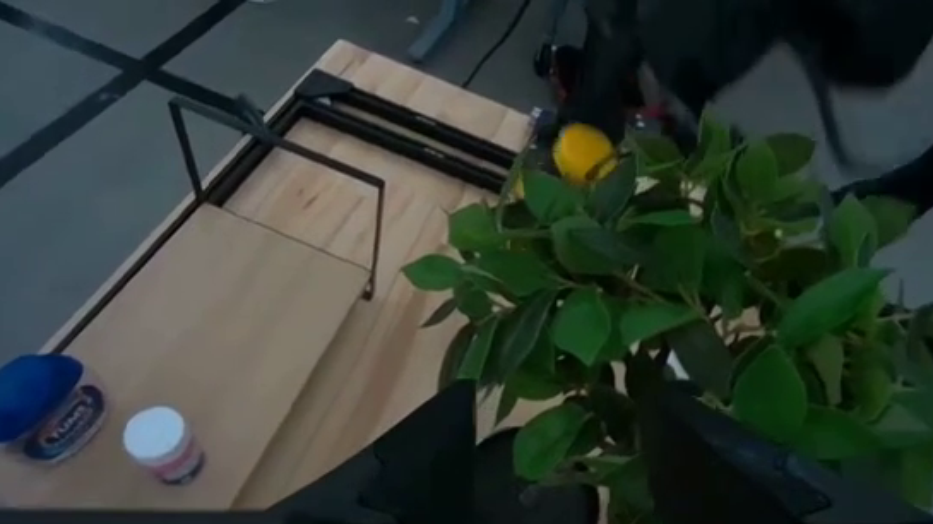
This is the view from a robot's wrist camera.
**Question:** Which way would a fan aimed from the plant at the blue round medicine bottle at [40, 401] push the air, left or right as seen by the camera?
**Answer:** Left

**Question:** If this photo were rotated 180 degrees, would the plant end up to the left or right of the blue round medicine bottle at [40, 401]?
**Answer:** Left

